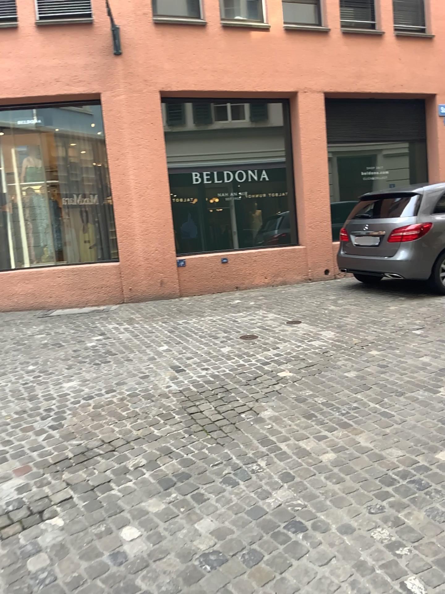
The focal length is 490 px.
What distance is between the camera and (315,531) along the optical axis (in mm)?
2199

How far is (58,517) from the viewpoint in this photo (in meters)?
2.40

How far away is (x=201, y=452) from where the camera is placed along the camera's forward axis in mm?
2945

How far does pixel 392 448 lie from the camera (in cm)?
282

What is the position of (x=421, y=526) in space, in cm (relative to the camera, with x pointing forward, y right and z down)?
(218, 88, 104)

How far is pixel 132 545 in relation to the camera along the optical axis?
2.17 meters

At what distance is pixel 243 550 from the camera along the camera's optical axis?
2104mm

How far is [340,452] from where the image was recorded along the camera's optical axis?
2830mm

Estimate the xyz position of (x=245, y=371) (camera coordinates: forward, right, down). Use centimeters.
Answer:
(429, 21, 70)

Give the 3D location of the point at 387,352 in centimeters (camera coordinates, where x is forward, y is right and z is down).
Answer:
(439, 147, 55)

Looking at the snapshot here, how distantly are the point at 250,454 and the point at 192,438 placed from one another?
426mm

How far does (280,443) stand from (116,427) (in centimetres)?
112

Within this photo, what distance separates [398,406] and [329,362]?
1.05 meters

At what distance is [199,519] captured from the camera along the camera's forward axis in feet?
7.60

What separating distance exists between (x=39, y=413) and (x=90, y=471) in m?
0.99

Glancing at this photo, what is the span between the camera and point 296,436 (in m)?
3.07
